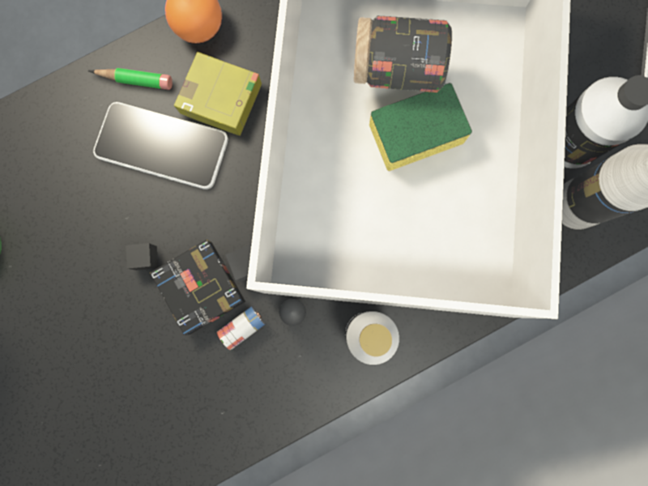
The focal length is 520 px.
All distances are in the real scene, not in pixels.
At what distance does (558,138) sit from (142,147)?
478 millimetres

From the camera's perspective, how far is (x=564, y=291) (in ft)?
2.029

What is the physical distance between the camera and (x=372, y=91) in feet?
2.149

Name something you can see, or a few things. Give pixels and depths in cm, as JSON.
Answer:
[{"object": "jar", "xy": [402, 53], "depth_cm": 55.5}, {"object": "block", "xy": [240, 262], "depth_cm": 60.1}, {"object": "battery", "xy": [240, 328], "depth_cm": 59.8}, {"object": "phone", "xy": [160, 145], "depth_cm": 64.8}]

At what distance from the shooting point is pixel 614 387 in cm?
89.3

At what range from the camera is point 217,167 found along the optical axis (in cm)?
64.3

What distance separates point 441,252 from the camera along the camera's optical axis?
626 mm

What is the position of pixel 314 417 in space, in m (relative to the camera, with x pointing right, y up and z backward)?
(-0.011, -0.203, -0.607)

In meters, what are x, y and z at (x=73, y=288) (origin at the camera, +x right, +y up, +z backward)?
(-0.306, -0.056, -0.635)

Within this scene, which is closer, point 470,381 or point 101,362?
point 101,362

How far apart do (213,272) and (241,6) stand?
0.351 meters

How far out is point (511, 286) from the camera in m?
0.618

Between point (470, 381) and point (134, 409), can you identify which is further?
point (470, 381)

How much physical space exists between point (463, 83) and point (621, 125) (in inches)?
7.76

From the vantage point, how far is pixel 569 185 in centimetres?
59.1

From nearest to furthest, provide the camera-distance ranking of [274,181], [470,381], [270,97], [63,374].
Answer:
[270,97], [274,181], [63,374], [470,381]

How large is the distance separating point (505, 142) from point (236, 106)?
1.087 ft

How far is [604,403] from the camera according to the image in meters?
0.852
